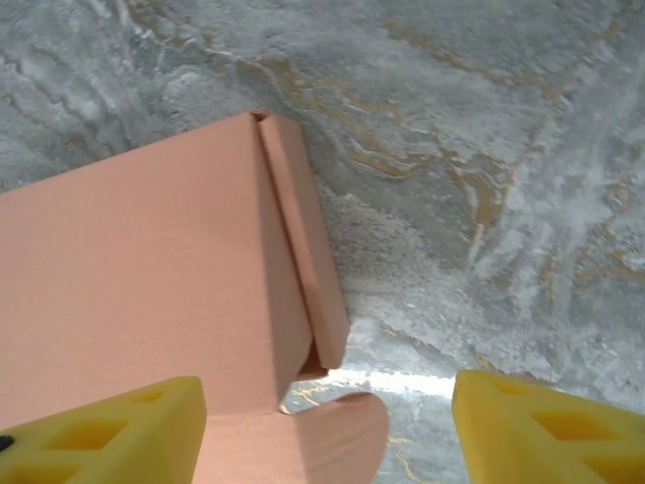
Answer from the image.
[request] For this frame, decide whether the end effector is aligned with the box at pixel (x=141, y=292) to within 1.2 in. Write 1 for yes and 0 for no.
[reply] 0
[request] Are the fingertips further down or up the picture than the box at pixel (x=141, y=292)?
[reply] down
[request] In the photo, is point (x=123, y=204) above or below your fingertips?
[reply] above
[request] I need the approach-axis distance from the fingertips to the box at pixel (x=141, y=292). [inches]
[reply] 2.1 in
